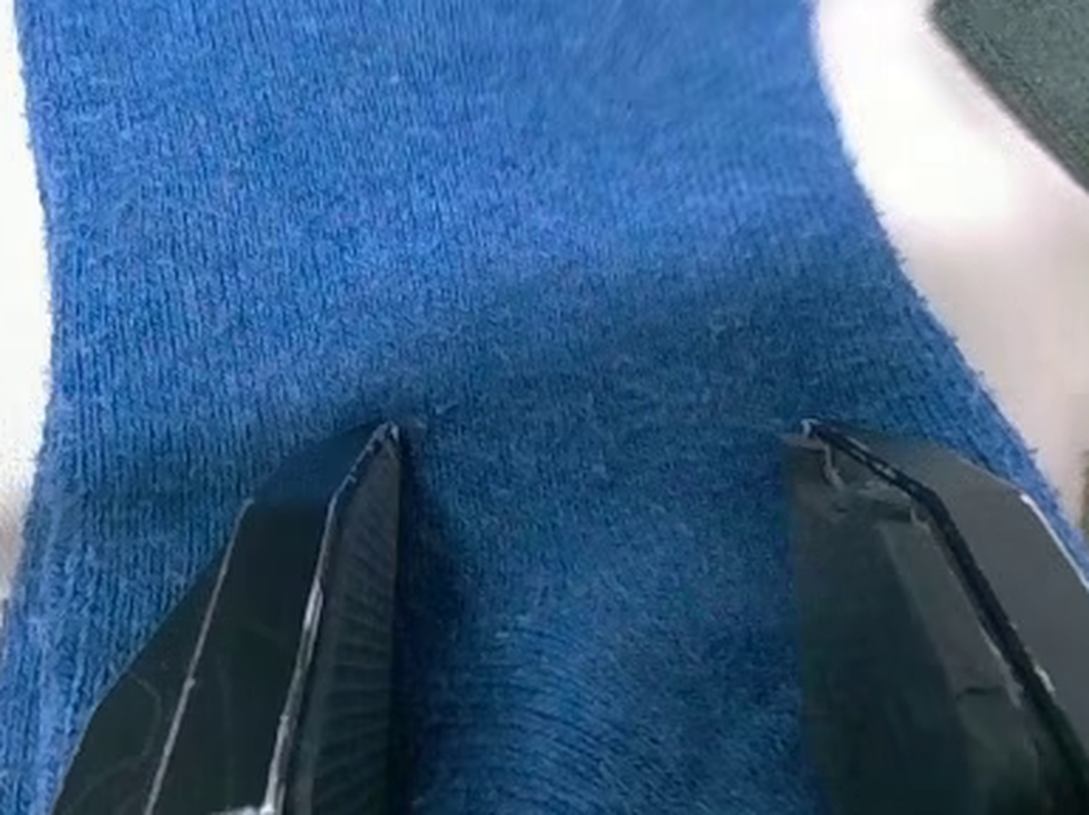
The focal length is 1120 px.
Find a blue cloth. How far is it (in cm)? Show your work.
Position in the image: (431, 120)
Edges: (53, 342), (953, 352)
Span in the image = √((953 - 53)² + (352 - 342)²) = 900 px
Real span ≈ 8.4 cm
Distance = focal length × real span / span in the image = 1120 × 8.4 / 900 = 10.5 cm
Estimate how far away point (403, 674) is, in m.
0.091
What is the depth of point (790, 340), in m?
0.105
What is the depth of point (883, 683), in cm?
7.1
